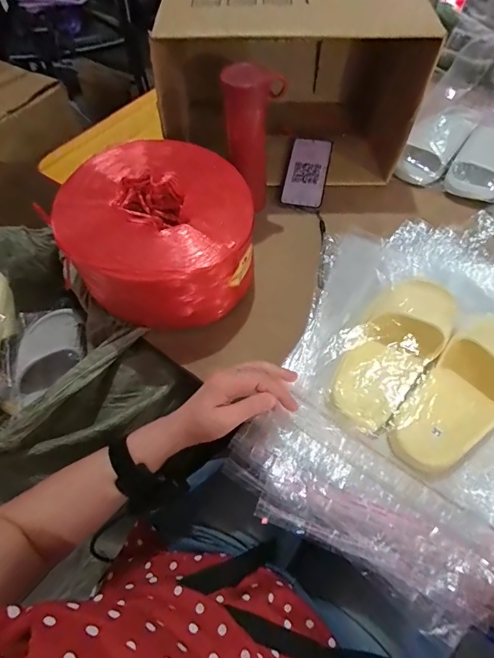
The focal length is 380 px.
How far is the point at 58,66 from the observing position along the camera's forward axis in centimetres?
197.1

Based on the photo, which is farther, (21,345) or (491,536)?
(21,345)

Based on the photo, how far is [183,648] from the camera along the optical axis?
0.287 metres

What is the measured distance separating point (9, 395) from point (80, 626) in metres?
0.427

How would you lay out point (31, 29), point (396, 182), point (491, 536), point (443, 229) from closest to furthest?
point (491, 536), point (443, 229), point (396, 182), point (31, 29)

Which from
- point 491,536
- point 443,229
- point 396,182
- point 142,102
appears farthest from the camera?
point 142,102

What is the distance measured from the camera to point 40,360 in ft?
1.912

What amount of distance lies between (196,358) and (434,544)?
0.357 m

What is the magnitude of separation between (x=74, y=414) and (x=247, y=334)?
0.888ft

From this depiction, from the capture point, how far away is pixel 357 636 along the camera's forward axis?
46.2 cm

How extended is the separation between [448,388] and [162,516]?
16.55 inches

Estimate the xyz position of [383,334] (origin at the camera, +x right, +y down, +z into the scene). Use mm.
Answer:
(163, 7, 456)

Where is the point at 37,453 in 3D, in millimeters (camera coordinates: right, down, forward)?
(-269, 160, 490)

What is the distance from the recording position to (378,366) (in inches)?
17.36

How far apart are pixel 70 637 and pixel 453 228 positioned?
2.272 ft

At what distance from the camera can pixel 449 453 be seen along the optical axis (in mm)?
435

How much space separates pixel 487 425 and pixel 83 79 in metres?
2.570

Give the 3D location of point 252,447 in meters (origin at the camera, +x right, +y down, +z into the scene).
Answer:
(0.007, 0.138, 0.445)

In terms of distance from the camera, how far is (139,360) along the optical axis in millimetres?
561

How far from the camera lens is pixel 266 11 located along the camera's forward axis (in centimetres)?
57.1

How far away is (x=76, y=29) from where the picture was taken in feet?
5.483

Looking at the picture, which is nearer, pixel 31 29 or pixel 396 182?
pixel 396 182

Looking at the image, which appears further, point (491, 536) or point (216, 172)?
point (216, 172)
